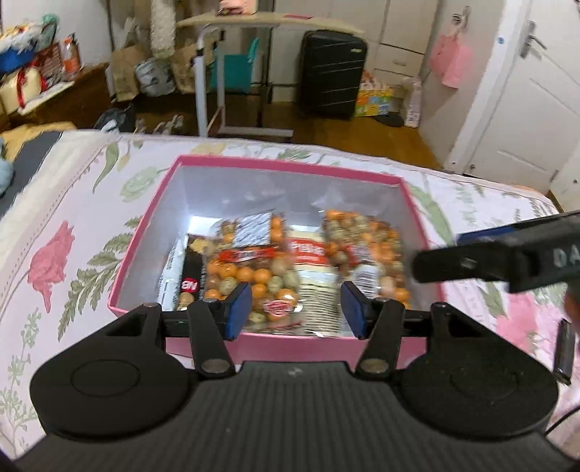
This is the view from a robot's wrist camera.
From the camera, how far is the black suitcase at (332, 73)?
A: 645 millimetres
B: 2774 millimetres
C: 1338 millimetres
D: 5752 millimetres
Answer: C
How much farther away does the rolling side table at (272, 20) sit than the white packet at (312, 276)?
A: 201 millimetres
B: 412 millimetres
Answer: B
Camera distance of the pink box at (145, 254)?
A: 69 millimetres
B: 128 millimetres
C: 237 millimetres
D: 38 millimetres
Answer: C
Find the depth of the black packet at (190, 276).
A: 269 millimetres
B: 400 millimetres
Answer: A
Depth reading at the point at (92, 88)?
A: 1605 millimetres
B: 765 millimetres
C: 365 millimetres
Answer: B
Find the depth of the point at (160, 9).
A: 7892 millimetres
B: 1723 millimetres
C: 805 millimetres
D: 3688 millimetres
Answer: C
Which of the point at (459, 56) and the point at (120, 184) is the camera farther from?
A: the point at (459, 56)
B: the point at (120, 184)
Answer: A
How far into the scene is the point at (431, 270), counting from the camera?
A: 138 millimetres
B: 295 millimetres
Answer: A
